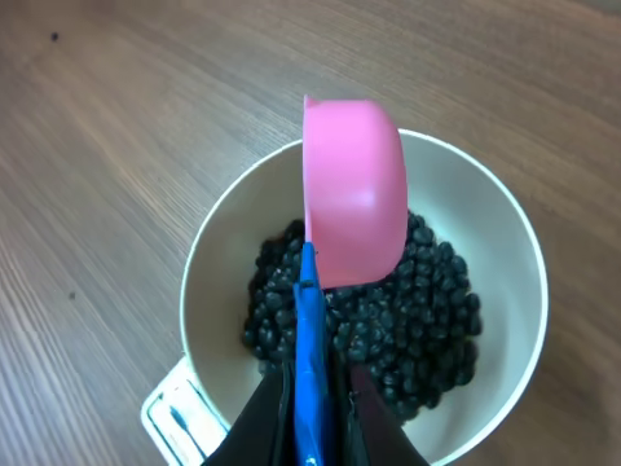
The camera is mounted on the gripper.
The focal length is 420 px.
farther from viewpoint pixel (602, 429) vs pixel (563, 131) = pixel (563, 131)
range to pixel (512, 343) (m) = 0.185
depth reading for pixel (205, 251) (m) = 0.225
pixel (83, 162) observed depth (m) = 0.420
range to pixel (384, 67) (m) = 0.372
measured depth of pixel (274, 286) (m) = 0.241
